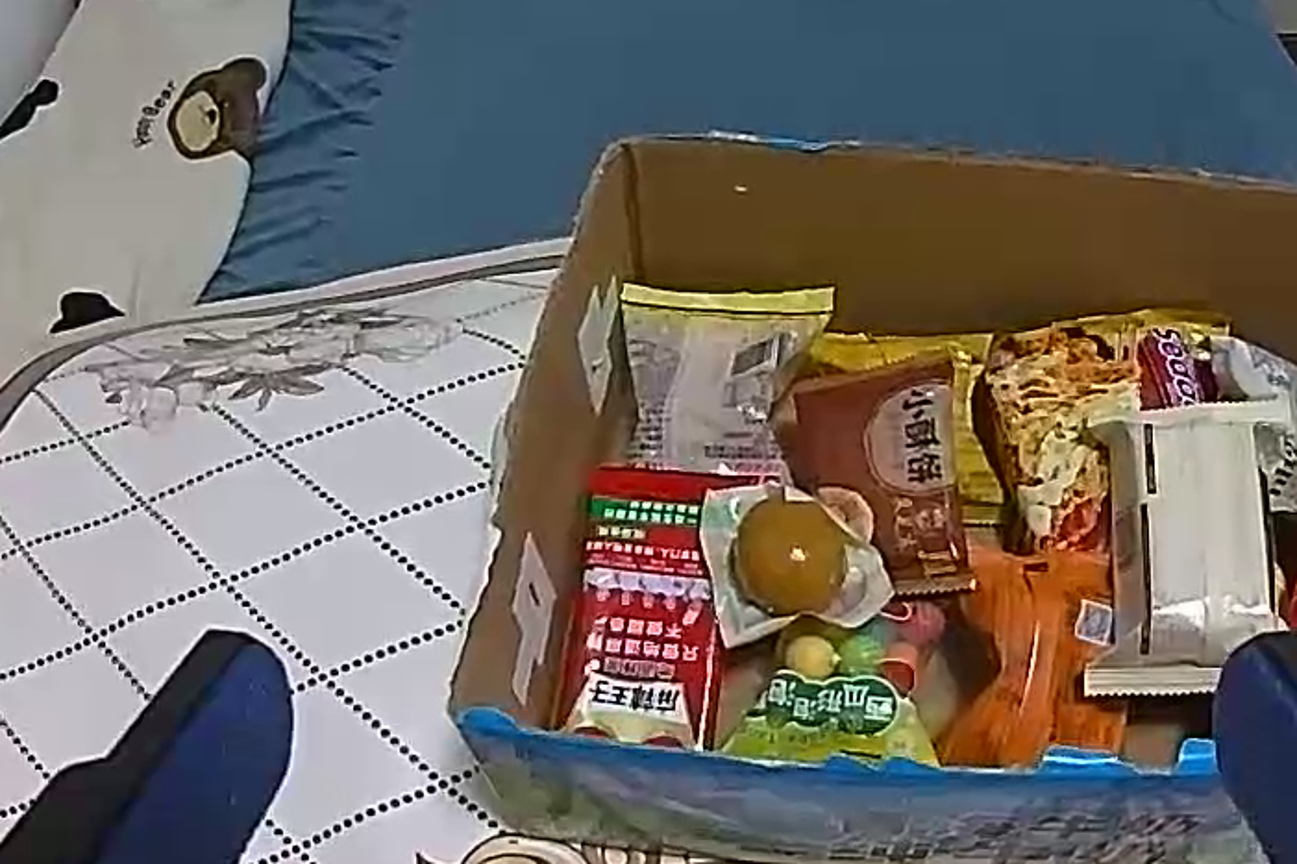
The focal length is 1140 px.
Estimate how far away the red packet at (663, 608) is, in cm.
41.0
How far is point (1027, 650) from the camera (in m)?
0.36
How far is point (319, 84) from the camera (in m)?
1.26
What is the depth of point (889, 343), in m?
0.46
